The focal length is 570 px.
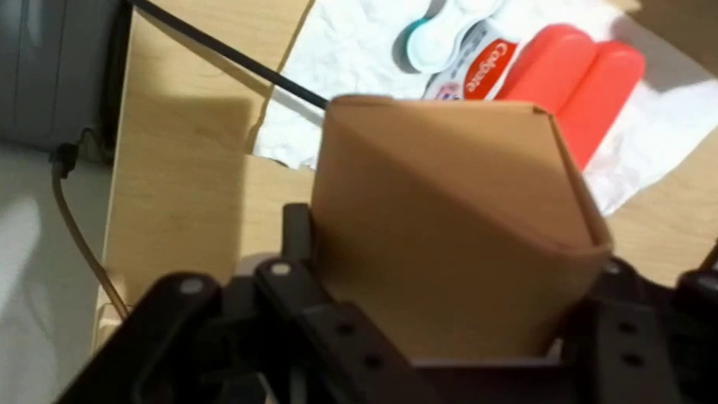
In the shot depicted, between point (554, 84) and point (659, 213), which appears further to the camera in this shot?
point (659, 213)

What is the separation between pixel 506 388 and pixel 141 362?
59 mm

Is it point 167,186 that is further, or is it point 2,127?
point 2,127

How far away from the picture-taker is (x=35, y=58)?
0.833 meters

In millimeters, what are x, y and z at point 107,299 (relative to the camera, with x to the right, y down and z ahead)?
(-178, 69, 392)

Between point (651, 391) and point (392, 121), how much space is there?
0.086 meters

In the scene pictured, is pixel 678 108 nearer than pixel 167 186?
No

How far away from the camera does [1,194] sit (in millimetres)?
868

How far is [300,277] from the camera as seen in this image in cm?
12.0

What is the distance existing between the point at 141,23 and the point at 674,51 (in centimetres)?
32.1

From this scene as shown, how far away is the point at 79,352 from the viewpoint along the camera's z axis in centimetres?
74.3

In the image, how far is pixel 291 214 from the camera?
152mm

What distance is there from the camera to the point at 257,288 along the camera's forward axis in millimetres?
120

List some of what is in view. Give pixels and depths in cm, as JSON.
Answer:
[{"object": "brown case", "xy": [460, 218], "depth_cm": 12.7}]

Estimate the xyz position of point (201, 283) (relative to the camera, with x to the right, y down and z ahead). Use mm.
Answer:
(-32, 17, 114)

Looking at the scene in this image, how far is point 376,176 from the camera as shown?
0.141m

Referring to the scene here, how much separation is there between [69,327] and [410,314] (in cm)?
75.2

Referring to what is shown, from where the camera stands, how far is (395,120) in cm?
15.0
